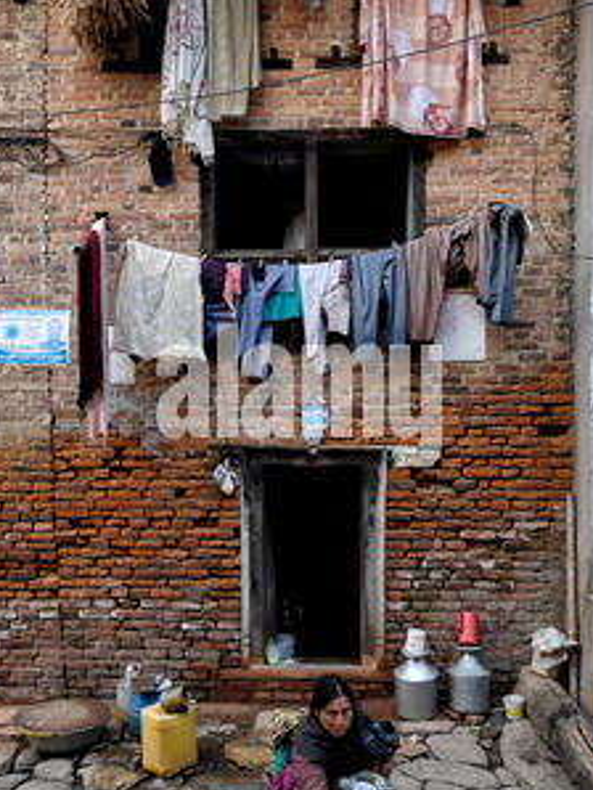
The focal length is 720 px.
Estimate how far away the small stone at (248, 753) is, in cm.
569.1
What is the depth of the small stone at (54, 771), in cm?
555.9
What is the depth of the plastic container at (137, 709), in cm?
594.5
